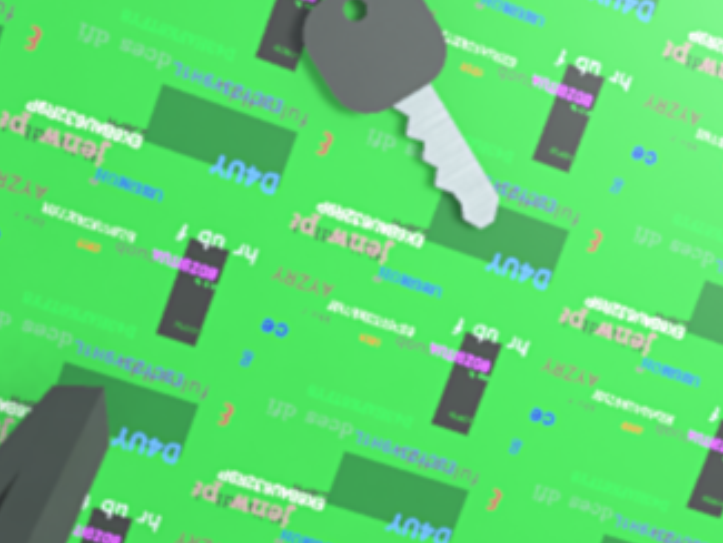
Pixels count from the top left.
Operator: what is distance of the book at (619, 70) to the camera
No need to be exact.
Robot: approximately 0.22 meters
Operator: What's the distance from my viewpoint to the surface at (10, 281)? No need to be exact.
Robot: approximately 0.22 meters
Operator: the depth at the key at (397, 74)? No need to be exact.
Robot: approximately 0.21 meters
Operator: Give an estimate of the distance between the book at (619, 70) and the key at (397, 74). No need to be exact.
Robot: approximately 0.04 meters
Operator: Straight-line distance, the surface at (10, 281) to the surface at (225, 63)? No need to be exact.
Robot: approximately 0.05 meters
